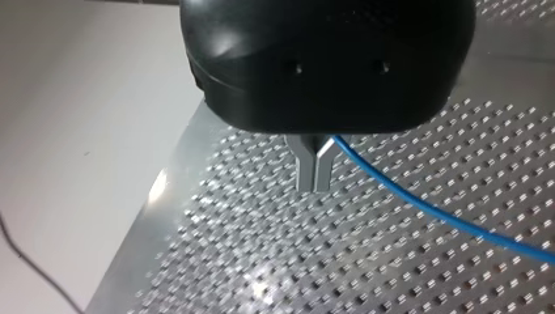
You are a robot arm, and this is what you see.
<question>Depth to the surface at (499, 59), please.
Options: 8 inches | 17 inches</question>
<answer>17 inches</answer>
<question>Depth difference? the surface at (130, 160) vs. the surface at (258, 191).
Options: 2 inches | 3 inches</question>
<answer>3 inches</answer>
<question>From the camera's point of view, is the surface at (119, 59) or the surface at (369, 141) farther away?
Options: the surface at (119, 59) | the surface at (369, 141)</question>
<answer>the surface at (119, 59)</answer>
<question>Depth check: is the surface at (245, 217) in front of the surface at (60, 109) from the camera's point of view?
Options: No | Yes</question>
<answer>Yes</answer>
